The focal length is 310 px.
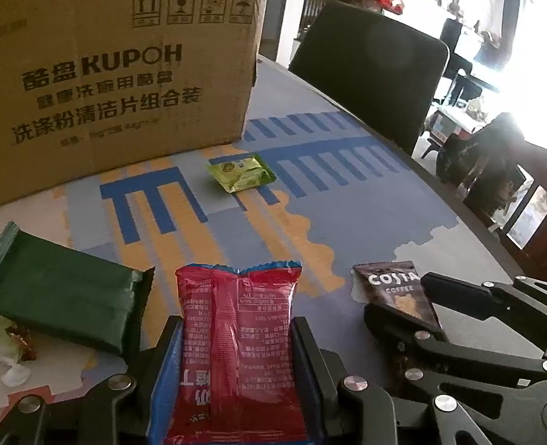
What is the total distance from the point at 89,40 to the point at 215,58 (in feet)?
0.280

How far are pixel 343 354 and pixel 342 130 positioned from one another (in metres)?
0.242

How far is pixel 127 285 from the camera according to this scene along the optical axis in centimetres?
13.5

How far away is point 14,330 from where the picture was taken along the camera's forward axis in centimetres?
9.8

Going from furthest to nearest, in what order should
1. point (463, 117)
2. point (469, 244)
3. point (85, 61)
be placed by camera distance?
point (463, 117) > point (469, 244) > point (85, 61)

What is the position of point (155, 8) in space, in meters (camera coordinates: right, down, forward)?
(-0.063, -0.127, 0.140)

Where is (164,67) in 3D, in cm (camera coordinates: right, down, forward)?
(-6.7, -10.2, 17.4)

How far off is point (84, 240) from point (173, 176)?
80 millimetres

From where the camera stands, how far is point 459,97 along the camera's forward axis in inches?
119.90

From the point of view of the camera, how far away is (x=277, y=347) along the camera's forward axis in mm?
106

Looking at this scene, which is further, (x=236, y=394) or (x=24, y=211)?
(x=24, y=211)

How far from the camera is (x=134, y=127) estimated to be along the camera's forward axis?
19.4 centimetres

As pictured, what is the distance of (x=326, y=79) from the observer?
0.706 m

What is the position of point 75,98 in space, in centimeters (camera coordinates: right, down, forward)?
(-11.8, -8.0, 15.2)

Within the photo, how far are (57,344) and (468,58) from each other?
3.998m

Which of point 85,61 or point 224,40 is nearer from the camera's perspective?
point 85,61

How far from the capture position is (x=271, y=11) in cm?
278.7

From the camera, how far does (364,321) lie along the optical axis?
163 millimetres

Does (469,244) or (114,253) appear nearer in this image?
(114,253)

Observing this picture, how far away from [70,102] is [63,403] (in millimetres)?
170

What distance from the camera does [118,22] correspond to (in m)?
0.134

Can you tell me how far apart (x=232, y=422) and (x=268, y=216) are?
0.452 ft

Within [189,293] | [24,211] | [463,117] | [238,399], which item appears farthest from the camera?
[463,117]
